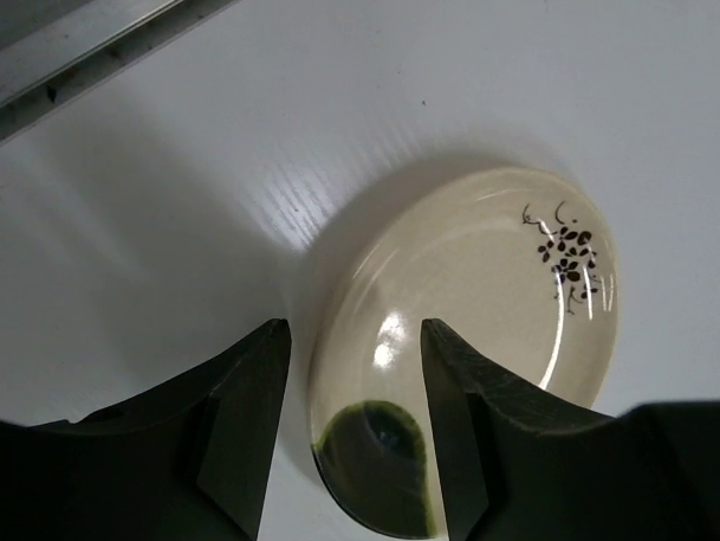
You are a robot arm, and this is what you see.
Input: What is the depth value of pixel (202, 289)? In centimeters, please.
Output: 13.7 cm.
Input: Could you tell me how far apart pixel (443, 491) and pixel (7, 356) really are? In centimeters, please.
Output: 11.4 cm.
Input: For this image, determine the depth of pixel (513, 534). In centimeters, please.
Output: 6.4 cm.
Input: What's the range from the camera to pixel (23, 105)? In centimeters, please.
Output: 11.1 cm.
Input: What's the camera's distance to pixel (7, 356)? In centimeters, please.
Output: 11.8 cm.
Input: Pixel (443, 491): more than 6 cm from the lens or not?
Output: Yes.
